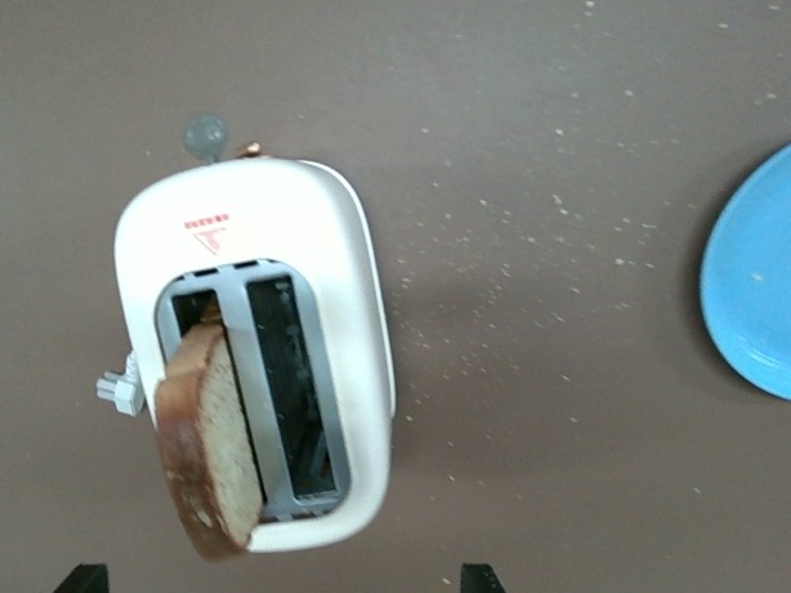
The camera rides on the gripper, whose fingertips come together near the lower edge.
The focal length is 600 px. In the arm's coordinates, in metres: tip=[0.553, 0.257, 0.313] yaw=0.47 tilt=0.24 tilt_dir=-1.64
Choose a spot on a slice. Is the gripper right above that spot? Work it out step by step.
Slice: pixel (205, 447)
Where the gripper would land: (341, 383)
Offset right in the picture ~ -0.052 m
Offset up in the picture ~ -0.006 m
Picture right, in the arm's axes = (cos(yaw), sin(yaw)) = (cos(0.47), sin(0.47)) = (0.892, 0.453)
Picture up, in the arm's axes = (-sin(yaw), cos(yaw)) = (-0.453, 0.892)
Move = offset right * picture right + offset up * picture up = -0.052 * (0.892, 0.453) + (-0.006) * (-0.453, 0.892) = (-0.044, -0.029) m
New position = tip + move = (0.553, 0.257) + (-0.044, -0.029) = (0.509, 0.228) m
Length of the move = sqrt((-0.044)**2 + (-0.029)**2) = 0.053 m
Lined up (within 0.02 m)? 0.053 >= 0.02, so no
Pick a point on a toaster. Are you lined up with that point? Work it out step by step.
Toaster: pixel (263, 237)
Where the gripper would land: (341, 383)
Offset right in the picture ~ -0.038 m
Offset up in the picture ~ 0.076 m
Picture right, in the arm's axes = (cos(yaw), sin(yaw)) = (cos(0.47), sin(0.47)) = (0.892, 0.453)
Picture up, in the arm's axes = (-sin(yaw), cos(yaw)) = (-0.453, 0.892)
Move = offset right * picture right + offset up * picture up = -0.038 * (0.892, 0.453) + 0.076 * (-0.453, 0.892) = (-0.068, 0.051) m
New position = tip + move = (0.553, 0.257) + (-0.068, 0.051) = (0.485, 0.308) m
Length of the move = sqrt((-0.068)**2 + 0.051**2) = 0.085 m
Lined up (within 0.02 m)? 0.085 >= 0.02, so no
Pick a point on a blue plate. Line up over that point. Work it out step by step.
Blue plate: pixel (757, 252)
Where the gripper would land: (341, 383)
Offset right in the picture ~ 0.285 m
Offset up in the picture ~ 0.047 m
Picture right, in the arm's axes = (cos(yaw), sin(yaw)) = (cos(0.47), sin(0.47)) = (0.892, 0.453)
Picture up, in the arm's axes = (-sin(yaw), cos(yaw)) = (-0.453, 0.892)
Move = offset right * picture right + offset up * picture up = 0.285 * (0.892, 0.453) + 0.047 * (-0.453, 0.892) = (0.233, 0.171) m
New position = tip + move = (0.553, 0.257) + (0.233, 0.171) = (0.786, 0.428) m
Length of the move = sqrt(0.233**2 + 0.171**2) = 0.289 m
Lined up before moving (within 0.02 m)? 0.289 >= 0.02, so no
